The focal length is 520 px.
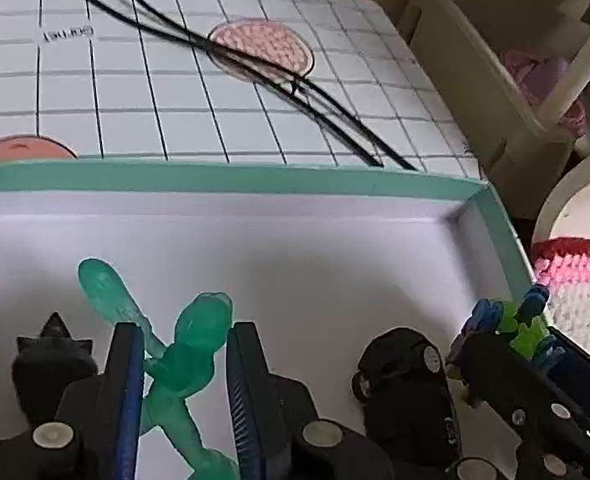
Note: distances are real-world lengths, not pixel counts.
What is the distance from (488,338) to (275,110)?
0.165m

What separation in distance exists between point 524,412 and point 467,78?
0.336 meters

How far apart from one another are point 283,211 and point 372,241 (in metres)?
0.045

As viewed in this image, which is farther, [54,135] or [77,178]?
[54,135]

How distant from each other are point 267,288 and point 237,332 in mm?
90

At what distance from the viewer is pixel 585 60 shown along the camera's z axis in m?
0.292

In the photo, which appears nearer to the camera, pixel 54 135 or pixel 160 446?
pixel 160 446

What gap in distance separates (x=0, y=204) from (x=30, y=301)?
0.132 ft

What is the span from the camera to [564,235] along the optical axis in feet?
0.943

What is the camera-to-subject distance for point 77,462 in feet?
0.235

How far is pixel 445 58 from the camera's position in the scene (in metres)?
0.437

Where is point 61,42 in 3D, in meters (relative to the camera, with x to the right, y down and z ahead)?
(-0.125, -0.110, 0.246)

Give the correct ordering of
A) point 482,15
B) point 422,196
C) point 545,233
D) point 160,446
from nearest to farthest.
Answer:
point 160,446, point 422,196, point 545,233, point 482,15

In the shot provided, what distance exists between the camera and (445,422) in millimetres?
166

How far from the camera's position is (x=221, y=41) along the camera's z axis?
28.8 cm

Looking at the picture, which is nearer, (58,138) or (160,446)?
(160,446)

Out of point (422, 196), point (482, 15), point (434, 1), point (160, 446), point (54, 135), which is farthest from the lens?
point (482, 15)

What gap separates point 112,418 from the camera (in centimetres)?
8.1

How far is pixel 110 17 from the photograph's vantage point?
0.270 m

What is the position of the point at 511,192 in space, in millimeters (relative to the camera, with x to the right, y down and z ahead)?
(176, -35, 388)

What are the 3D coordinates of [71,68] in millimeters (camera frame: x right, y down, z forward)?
(-114, -90, 239)

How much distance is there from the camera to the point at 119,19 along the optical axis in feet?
0.890
